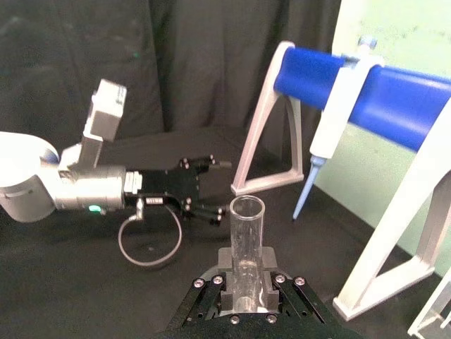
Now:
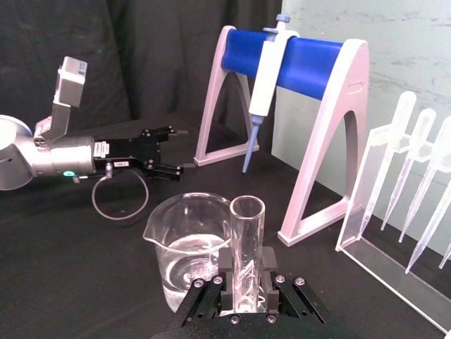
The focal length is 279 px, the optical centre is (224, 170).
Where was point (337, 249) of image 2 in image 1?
[409, 332]
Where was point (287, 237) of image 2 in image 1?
[346, 309]
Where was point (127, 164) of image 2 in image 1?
[161, 201]
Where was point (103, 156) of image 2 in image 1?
[134, 191]
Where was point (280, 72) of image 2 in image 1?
[355, 107]
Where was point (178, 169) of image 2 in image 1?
[219, 213]
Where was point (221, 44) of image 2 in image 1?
[276, 63]
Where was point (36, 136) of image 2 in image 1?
[61, 167]
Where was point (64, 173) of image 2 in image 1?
[89, 207]
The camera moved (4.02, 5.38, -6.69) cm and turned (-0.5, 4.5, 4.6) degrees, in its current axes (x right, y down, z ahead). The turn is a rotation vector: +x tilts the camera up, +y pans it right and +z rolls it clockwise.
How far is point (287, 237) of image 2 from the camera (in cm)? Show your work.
Same point in image 1: (346, 309)
Lens distortion: small
With the camera's turn undone = (346, 309) rotated by (0.5, -4.5, -4.6) degrees = (330, 293)
Parallax in y = 293 - 237 = 56 px
Pixels from centre = 293 - 170 = 123 px
Depth = (focal length · move down - pixels from centre · move ahead) / parallax = (279 · 5.38 - 123 · (-6.69)) / 56 = (1501.02 - (-822.87)) / 56 = 2323.89 / 56 = 41.5 cm
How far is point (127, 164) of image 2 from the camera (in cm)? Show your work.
Same point in image 1: (161, 201)
Lens distortion: small
With the camera's turn undone = (161, 201) rotated by (0.5, -4.5, -4.6) degrees = (140, 205)
Parallax in y = 205 - 164 = 41 px
Pixels from centre = 205 - 170 = 35 px
Depth = (focal length · move down - pixels from centre · move ahead) / parallax = (279 · 5.38 - 35 · (-6.69)) / 41 = (1501.02 - (-234.15)) / 41 = 1735.17 / 41 = 42.3 cm
